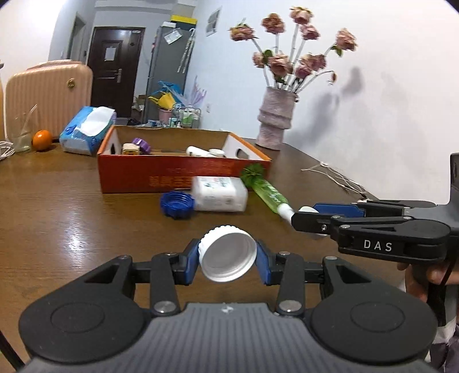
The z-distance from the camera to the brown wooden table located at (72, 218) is 0.251 m.
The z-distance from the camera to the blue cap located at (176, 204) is 0.311 m.
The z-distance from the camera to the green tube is 0.391 m.
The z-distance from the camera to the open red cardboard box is 0.360 m.
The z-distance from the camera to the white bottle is 0.329 m.
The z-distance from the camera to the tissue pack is 0.425 m.
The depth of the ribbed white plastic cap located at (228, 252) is 0.142 m.
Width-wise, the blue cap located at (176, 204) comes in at 0.050 m.
